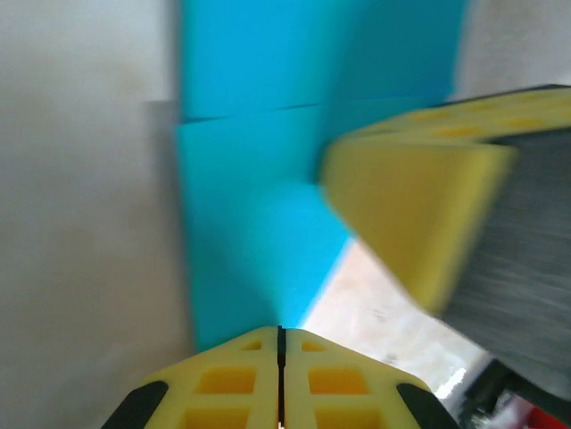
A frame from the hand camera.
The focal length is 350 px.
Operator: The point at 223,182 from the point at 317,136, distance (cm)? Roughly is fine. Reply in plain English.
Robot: A string stretched from the point at 223,182 to the point at 317,136 would measure 3 centimetres.
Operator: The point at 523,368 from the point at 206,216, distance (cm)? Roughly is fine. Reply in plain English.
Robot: A string stretched from the point at 523,368 to the point at 206,216 would measure 7 centimetres.
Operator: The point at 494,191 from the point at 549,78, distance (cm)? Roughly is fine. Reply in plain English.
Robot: A string stretched from the point at 494,191 to the point at 549,78 would measure 16 centimetres.
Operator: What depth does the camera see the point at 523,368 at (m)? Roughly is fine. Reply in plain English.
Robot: The camera is separated from the point at 523,368 by 0.07 metres.
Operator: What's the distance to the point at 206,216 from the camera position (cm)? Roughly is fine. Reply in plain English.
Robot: From the lens, the point at 206,216 is about 8 centimetres away.
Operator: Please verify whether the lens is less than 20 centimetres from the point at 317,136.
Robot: Yep.
